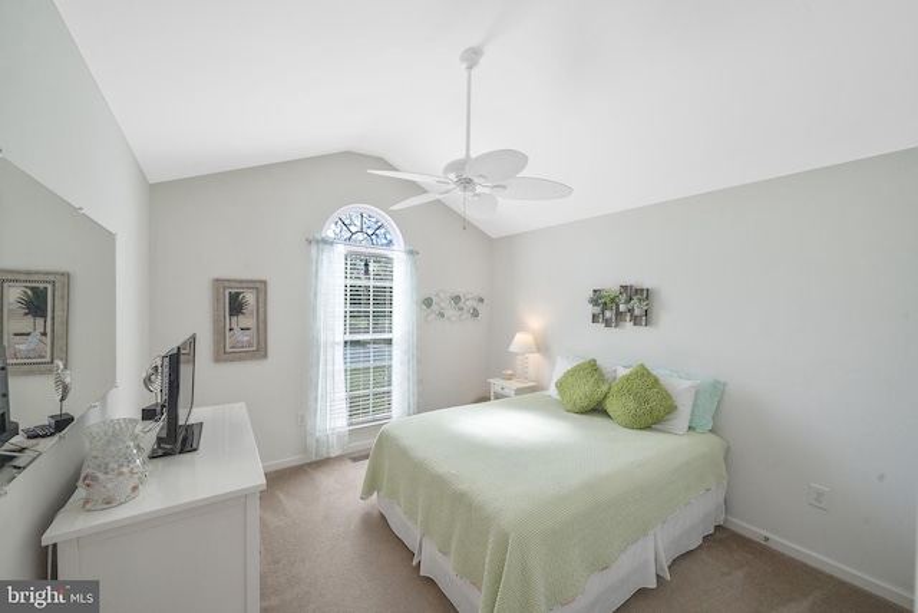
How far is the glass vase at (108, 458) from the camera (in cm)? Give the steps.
Edges: (112, 418), (112, 508)
True size ≈ 29.2 cm
Size in pixels = 508 − 418 = 90 px
Focal length ≈ 370 px
Depth = focal length × true size / size in pixels = 370 × 29.2 / 90 = 120.0 cm
